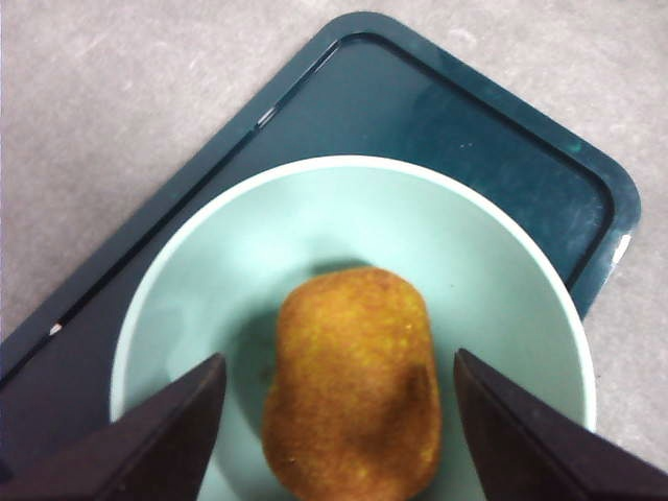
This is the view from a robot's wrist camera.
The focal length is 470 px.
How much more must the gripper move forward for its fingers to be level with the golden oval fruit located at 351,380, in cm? About 0.5 cm.
